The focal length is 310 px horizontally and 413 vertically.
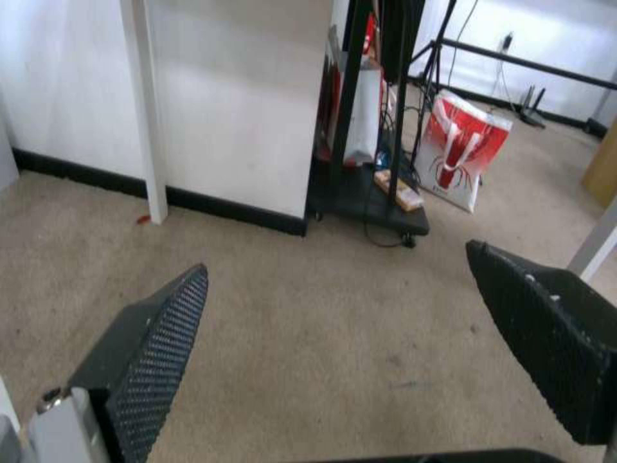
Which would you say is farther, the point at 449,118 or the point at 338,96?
the point at 449,118

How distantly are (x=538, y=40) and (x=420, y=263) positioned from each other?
2.439m

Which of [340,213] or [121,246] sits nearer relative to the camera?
[121,246]

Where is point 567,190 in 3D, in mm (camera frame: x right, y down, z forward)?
(1414, -203, 1697)

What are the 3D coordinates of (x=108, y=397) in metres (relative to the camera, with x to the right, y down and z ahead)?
(-0.043, 0.025, 0.067)

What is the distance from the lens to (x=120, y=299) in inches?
28.27

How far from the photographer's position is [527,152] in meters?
2.020

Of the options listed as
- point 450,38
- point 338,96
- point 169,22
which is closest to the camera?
point 169,22

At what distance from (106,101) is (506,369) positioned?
1.177 metres

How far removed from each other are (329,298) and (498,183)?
1.209 metres

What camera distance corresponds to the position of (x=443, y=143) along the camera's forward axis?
4.086 feet

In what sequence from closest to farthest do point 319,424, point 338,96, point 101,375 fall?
point 101,375 → point 319,424 → point 338,96

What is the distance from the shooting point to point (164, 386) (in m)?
0.088

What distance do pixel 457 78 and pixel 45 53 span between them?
276.2 centimetres

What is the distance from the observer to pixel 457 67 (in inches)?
102.48

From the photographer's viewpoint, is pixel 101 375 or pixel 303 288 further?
pixel 303 288

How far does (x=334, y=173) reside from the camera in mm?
1009

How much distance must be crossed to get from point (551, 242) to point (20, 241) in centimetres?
179.2

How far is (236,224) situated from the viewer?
96.9 centimetres

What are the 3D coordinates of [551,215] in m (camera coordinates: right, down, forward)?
(1.131, -0.085, 1.447)

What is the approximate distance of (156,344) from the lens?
83mm

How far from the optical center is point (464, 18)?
245.1 centimetres

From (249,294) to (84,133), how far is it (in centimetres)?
60.7
